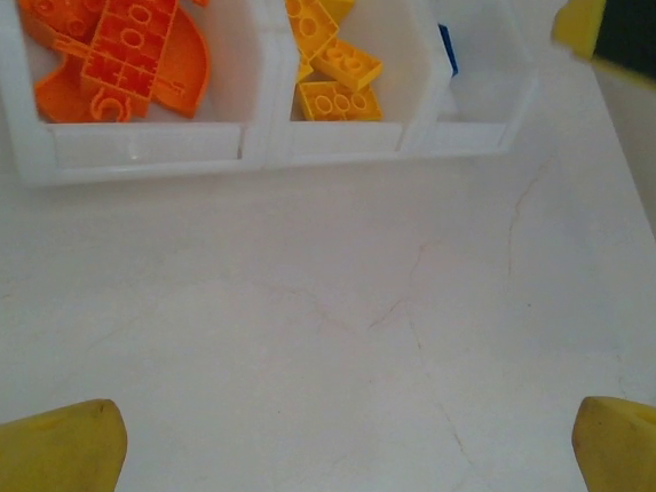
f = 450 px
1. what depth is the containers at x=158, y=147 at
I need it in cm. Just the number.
23
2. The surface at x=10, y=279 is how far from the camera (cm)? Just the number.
21
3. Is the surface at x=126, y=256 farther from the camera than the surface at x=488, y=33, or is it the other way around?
surface at x=488, y=33
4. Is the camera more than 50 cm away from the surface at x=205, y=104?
No
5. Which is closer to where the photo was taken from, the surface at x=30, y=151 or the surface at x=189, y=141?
surface at x=30, y=151
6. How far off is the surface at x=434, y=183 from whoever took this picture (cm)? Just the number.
38
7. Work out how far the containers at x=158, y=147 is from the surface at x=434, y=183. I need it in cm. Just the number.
24
